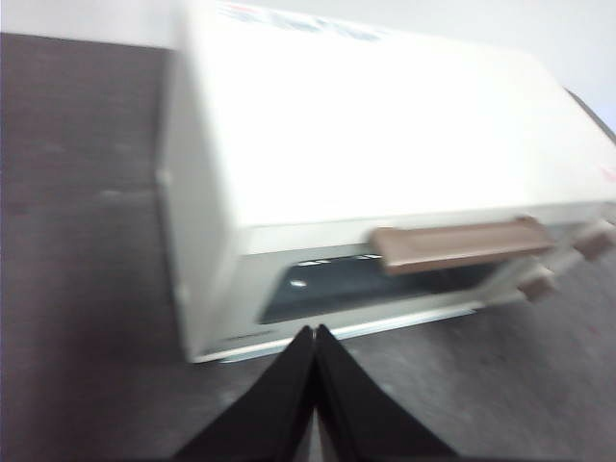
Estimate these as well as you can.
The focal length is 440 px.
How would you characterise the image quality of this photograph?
The image is blurry, and the top of the white object appears overexposed.
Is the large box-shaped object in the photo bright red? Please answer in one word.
White.
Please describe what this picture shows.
The picture shows a white, box-shaped appliance with a brown handle and a dark front panel resting on a dark surface, with a dark pointed gripper tip in the foreground.
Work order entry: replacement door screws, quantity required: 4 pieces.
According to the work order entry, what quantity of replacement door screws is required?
4 pieces.
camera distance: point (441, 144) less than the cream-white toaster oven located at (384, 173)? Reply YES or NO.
NO
